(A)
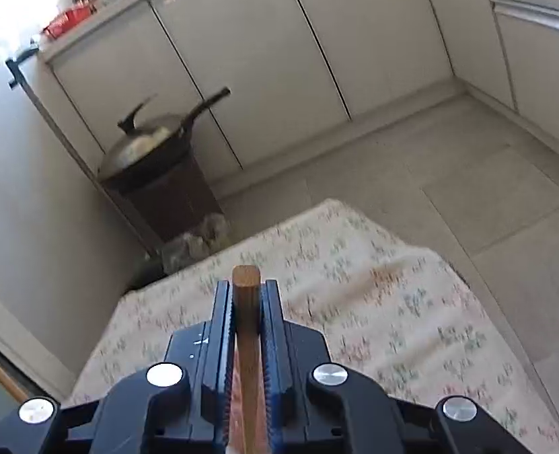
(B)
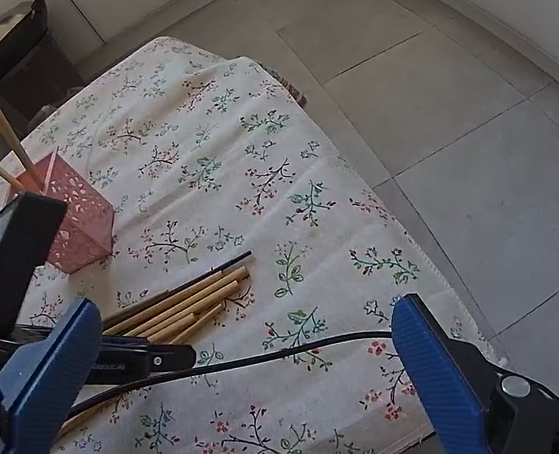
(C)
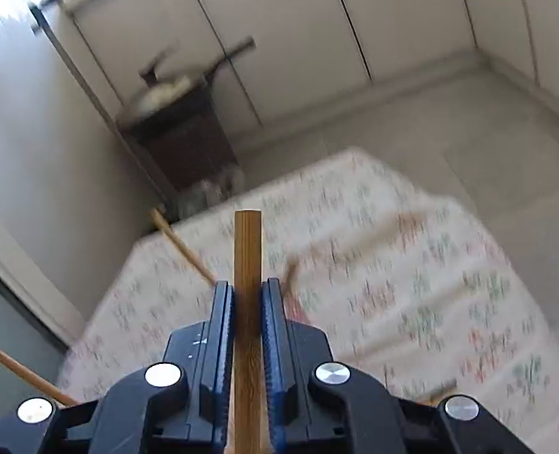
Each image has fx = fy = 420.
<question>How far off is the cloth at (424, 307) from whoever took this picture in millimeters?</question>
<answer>415 millimeters</answer>
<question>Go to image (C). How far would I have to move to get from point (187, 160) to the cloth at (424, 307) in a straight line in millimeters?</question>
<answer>871 millimeters</answer>
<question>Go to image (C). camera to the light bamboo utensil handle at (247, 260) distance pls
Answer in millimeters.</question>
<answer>123 millimeters</answer>
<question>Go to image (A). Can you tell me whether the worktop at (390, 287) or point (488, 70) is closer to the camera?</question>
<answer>the worktop at (390, 287)</answer>
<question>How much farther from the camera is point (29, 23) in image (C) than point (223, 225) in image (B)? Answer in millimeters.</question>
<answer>528 millimeters</answer>
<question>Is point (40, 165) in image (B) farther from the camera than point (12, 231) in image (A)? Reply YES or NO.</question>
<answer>NO</answer>
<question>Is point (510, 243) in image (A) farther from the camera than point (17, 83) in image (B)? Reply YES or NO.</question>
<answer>NO</answer>
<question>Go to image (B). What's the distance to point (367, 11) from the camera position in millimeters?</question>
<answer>902 millimeters</answer>
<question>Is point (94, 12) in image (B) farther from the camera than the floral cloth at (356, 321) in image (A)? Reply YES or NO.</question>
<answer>YES</answer>
